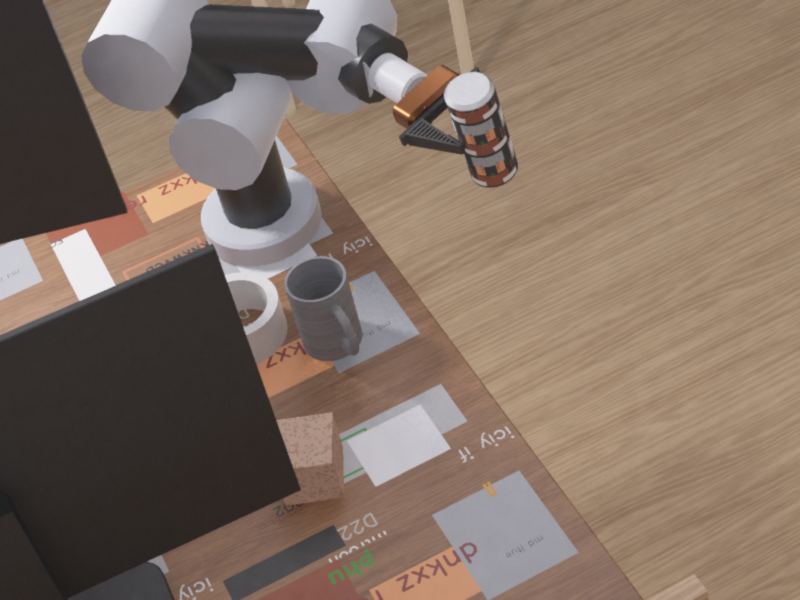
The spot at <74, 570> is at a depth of 4.7 ft.
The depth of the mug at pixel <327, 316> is 5.6 ft.
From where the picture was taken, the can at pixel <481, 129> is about 5.5 ft away.
